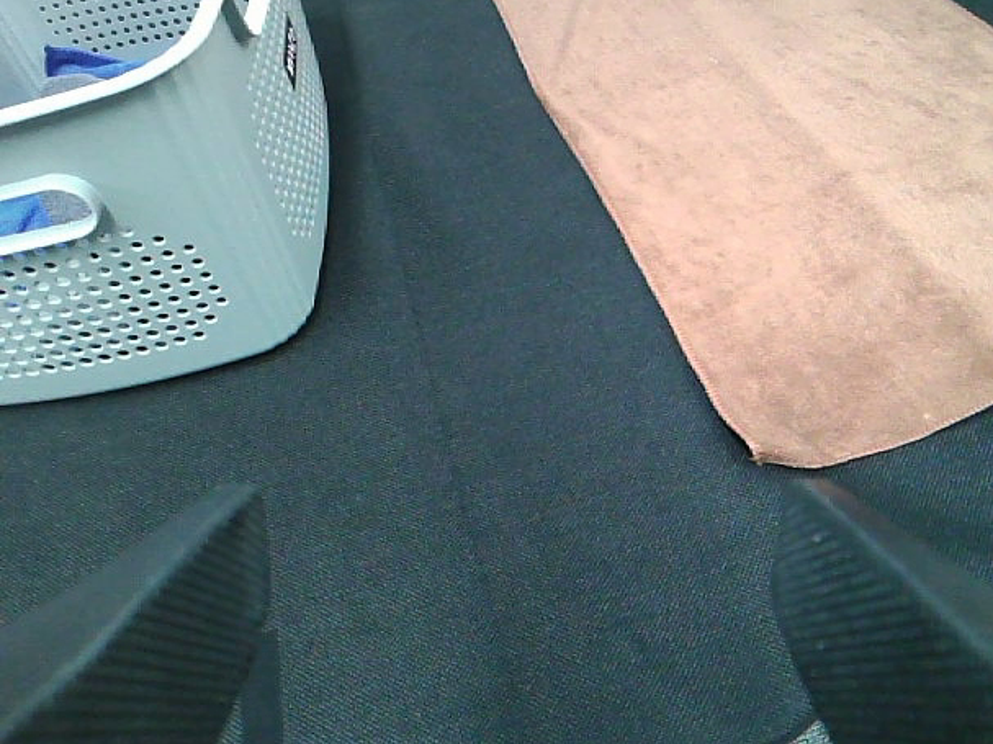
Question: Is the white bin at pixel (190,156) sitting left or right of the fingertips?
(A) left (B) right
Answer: A

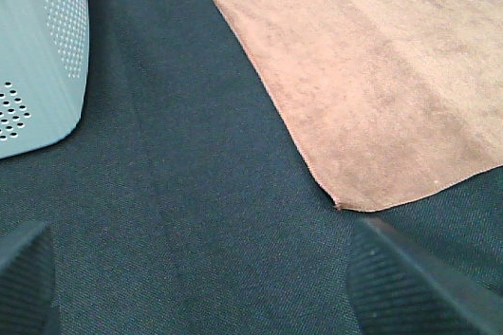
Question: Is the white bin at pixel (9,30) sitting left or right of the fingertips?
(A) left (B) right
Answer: A

